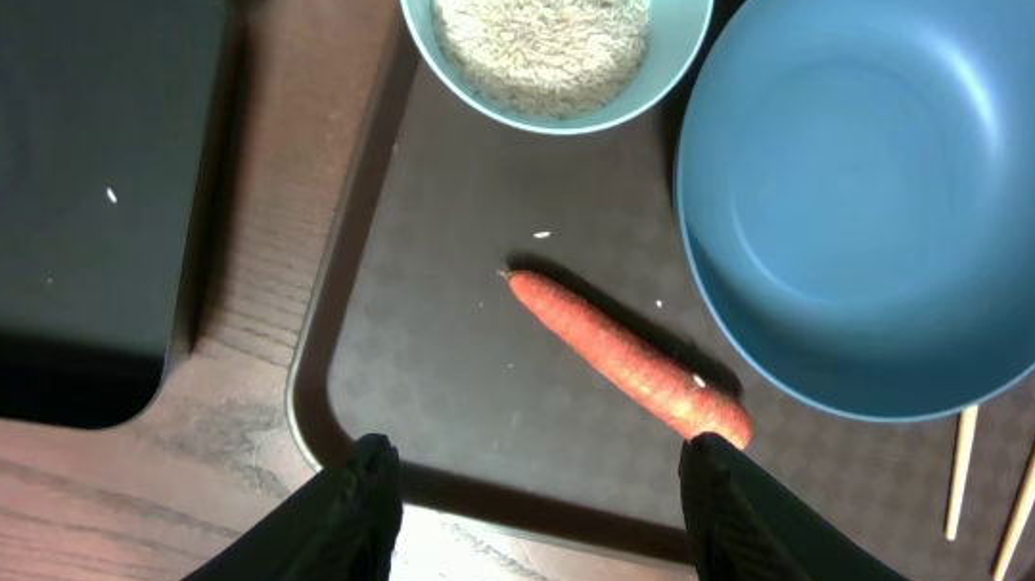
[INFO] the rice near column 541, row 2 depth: 26 cm.
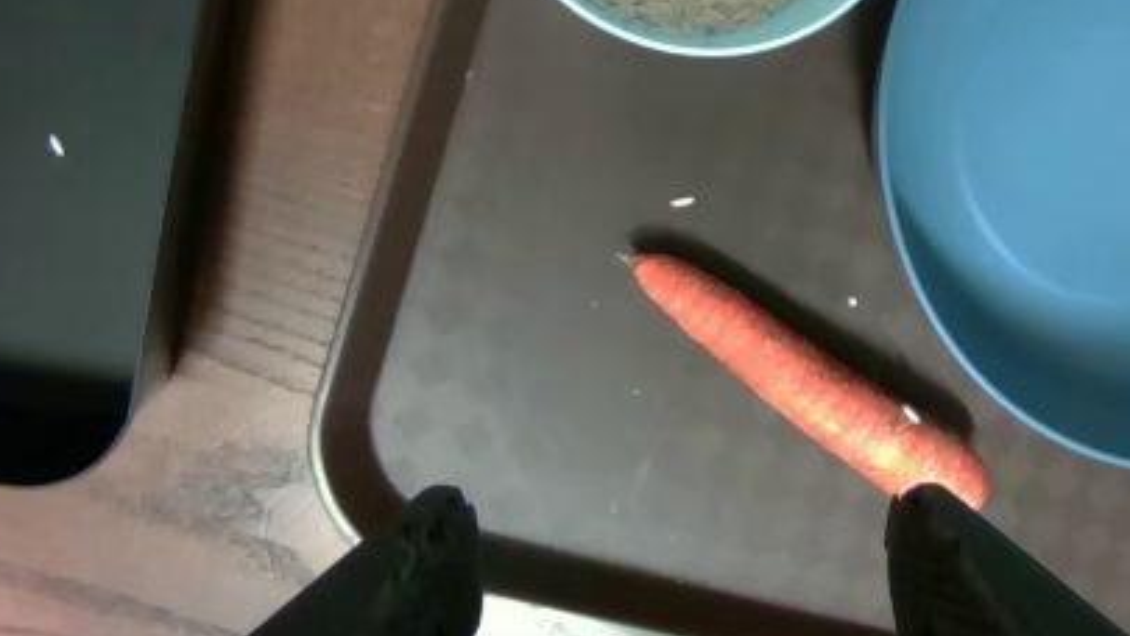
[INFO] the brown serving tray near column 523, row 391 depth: 28 cm.
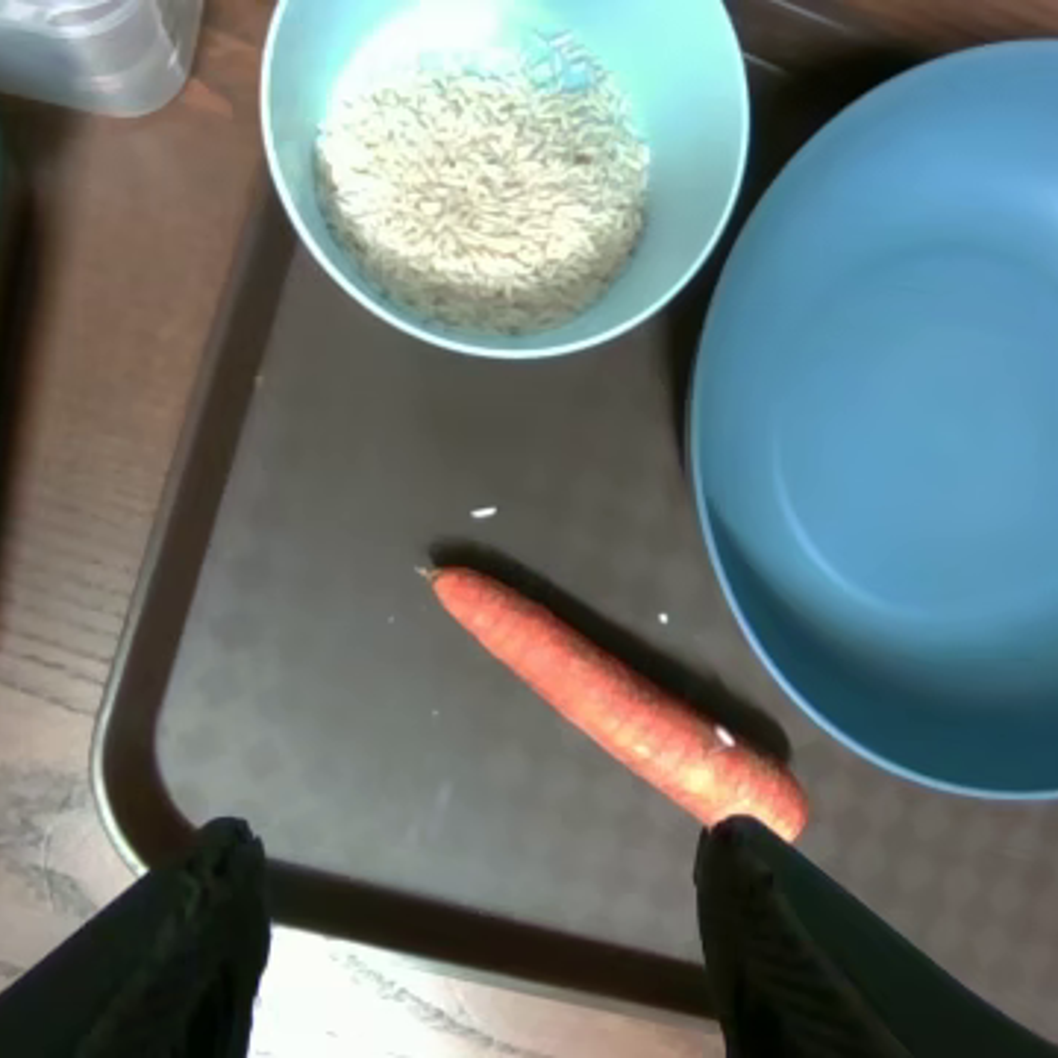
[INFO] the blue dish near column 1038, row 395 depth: 30 cm.
